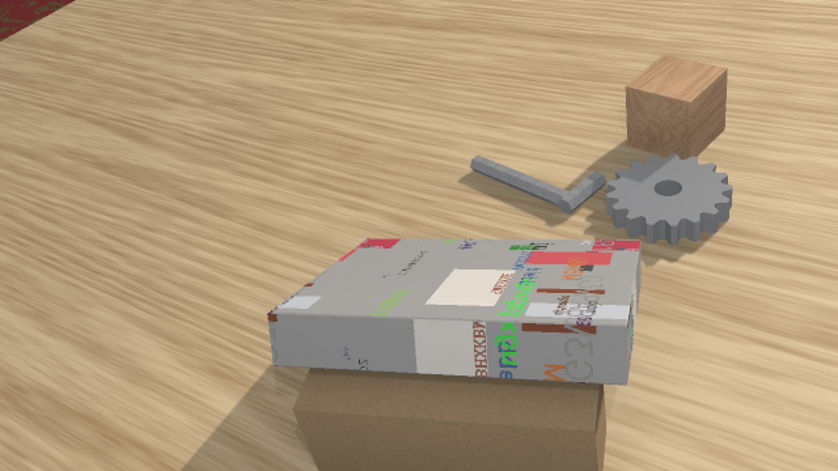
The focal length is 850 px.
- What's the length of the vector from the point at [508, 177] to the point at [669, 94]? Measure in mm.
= 90
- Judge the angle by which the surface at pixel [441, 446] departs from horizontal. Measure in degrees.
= 90
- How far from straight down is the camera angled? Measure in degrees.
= 52
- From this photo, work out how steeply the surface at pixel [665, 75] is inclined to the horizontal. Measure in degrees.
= 0
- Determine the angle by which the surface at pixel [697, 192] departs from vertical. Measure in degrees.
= 90
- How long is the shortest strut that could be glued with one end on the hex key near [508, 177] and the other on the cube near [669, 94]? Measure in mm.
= 37
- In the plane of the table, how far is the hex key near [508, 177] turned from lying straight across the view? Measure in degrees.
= 46
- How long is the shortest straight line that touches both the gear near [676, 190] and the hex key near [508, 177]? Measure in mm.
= 5
